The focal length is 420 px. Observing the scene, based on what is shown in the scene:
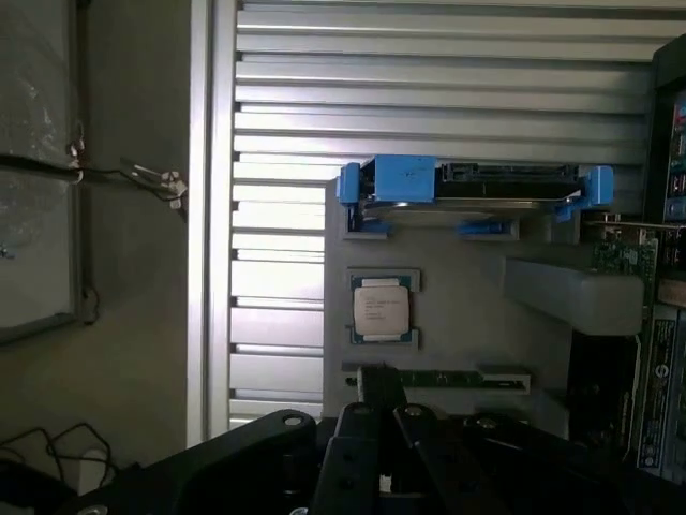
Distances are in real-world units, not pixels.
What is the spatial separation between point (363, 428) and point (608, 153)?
0.337 metres

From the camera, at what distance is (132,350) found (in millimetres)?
1183

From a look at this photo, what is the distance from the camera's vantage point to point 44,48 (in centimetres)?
101.6

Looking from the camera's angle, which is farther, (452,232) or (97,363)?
(97,363)

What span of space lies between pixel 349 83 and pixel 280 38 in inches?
2.63

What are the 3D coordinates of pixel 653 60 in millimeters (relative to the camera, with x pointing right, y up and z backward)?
(237, 153, -317)

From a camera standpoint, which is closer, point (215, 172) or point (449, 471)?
point (449, 471)

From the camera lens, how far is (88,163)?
1142 mm

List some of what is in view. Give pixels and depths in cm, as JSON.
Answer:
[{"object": "desk", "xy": [429, 63], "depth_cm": 33.4}]

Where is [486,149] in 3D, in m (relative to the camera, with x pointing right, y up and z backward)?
(0.115, 0.090, -0.337)

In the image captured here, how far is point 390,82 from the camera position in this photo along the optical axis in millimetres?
336

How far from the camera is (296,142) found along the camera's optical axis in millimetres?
342

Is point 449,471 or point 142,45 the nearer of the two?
point 449,471

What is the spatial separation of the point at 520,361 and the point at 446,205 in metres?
0.203

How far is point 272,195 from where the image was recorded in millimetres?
346

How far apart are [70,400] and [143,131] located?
797 millimetres

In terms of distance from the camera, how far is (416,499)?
0.079 meters

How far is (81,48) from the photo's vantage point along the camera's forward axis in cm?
112.7
